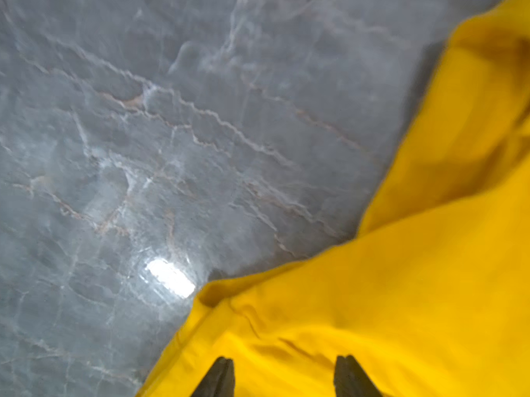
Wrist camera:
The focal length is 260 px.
Where does the yellow t-shirt at (x=486, y=297) sit laterally compared with the fingertips?
A. 9 cm left B. 9 cm right
=> B
please estimate depth for the yellow t-shirt at (x=486, y=297)
A. 22 cm B. 6 cm C. 12 cm
=> C
